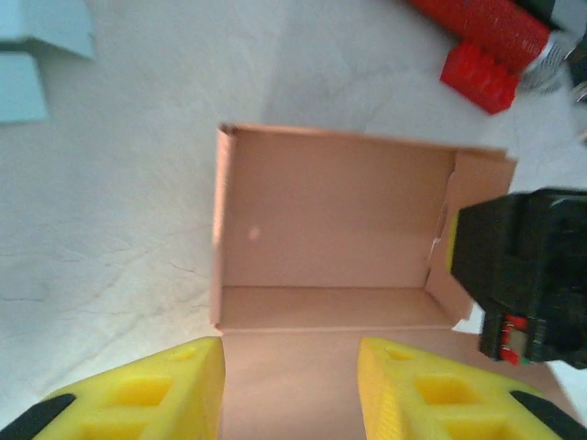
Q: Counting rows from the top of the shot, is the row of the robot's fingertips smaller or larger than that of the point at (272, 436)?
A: The row number is smaller for the robot's fingertips.
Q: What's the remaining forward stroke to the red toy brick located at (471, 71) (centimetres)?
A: 25.1 centimetres or so.
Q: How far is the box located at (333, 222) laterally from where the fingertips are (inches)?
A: Something like 1.1 inches right.
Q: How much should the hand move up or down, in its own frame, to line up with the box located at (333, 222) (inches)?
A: Go 1.1 inches down.
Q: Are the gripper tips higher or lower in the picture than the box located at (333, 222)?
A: In the picture, the gripper tips appear lower than the box located at (333, 222).
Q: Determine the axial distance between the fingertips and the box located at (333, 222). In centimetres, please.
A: That'd be 13.6 centimetres.
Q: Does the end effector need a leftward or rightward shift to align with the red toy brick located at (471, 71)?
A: Easy: right.
